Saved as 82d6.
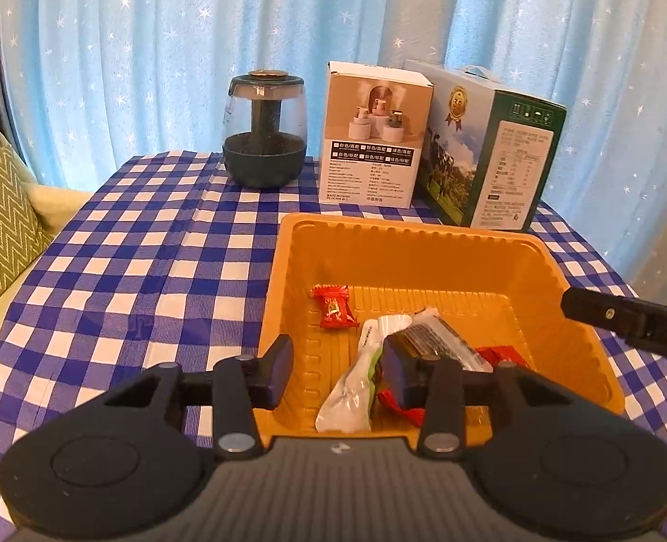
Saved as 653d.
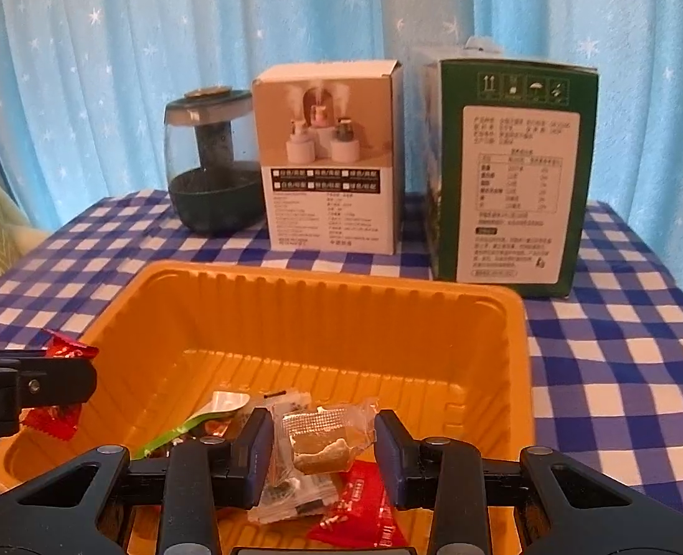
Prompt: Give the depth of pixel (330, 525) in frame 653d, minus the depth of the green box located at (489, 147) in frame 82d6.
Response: -157 millimeters

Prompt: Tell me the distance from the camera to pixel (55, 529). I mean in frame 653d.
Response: 52 millimeters

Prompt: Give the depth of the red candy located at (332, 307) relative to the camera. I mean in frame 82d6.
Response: 299 millimeters

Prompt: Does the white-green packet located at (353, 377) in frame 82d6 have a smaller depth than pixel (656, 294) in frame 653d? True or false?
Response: true

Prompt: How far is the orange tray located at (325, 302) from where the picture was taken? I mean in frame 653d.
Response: 309 millimeters

